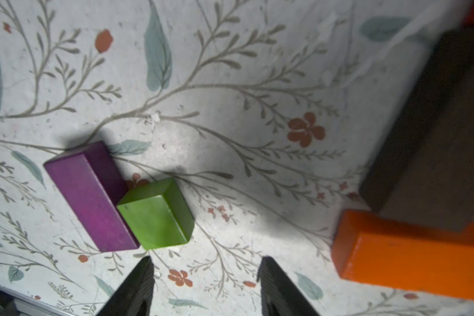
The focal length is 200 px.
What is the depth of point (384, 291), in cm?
11.0
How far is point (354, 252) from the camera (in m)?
0.09
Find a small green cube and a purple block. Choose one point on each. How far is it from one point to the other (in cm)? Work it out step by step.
Small green cube: at (153, 207), depth ≈ 9.5 cm
Purple block: at (83, 172), depth ≈ 9.3 cm
Gap in the image plane ≈ 3.6 cm
Depth gap = 9.5 - 9.3 = 0.2 cm
Straight-line distance = sqrt(gap in the image plane^2 + depth gap^2) = sqrt(3.6^2 + 0.2^2) = 3.6 cm
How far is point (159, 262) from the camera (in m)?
0.14
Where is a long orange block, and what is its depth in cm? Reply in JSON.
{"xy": [386, 253], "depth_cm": 8.2}
